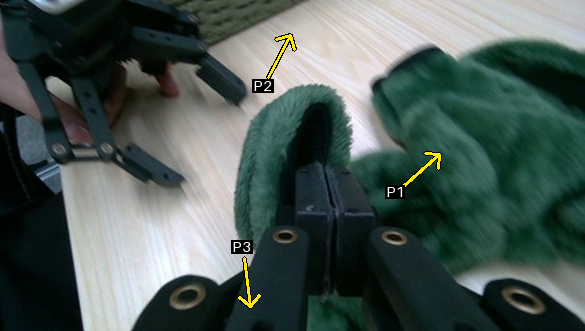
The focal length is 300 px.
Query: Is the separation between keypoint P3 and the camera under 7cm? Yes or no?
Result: Yes.
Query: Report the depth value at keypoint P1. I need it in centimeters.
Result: 13.7cm, roughly.
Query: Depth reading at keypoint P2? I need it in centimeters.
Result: 28.8cm.
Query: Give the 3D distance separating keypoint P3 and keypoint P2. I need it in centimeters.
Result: Looks like 28.1cm.
